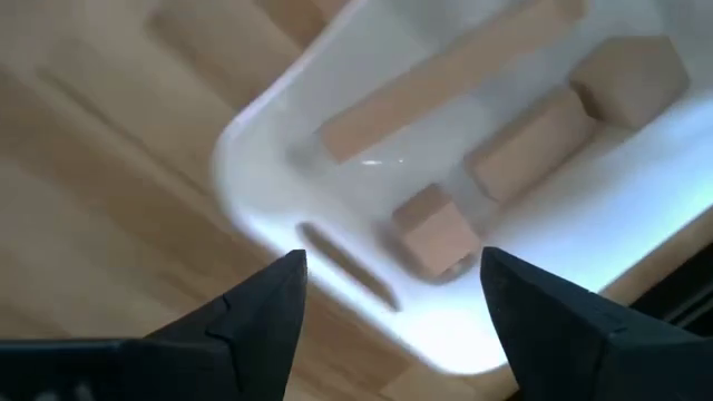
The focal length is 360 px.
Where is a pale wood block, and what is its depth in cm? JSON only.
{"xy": [630, 79], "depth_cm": 16.6}
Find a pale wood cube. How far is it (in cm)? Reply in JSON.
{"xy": [439, 238], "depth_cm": 22.1}
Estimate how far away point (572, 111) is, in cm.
18.6
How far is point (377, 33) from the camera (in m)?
0.17
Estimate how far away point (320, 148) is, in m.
0.19
